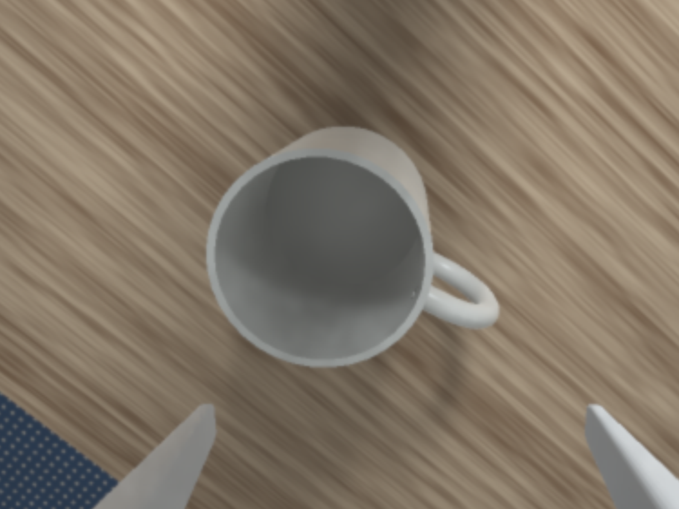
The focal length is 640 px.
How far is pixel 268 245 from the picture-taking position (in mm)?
311

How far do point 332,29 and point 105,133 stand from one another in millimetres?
122

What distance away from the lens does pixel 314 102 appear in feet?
1.000

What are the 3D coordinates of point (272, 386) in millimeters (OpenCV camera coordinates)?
(-35, 70, 349)

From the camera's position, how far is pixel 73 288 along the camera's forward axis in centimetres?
34.5

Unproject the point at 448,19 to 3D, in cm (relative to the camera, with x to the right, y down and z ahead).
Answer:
(5.0, -10.8, 28.7)

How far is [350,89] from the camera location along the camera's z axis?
0.301 metres

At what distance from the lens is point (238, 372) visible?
13.74 inches

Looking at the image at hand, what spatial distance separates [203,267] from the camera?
0.334m

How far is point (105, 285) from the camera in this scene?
34.3 cm

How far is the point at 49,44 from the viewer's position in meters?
0.311
